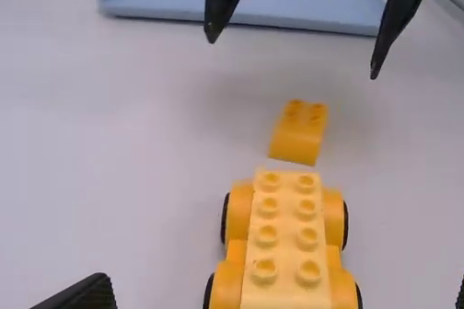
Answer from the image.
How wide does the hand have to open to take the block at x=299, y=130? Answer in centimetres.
3.3

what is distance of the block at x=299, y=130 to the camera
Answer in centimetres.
24.4

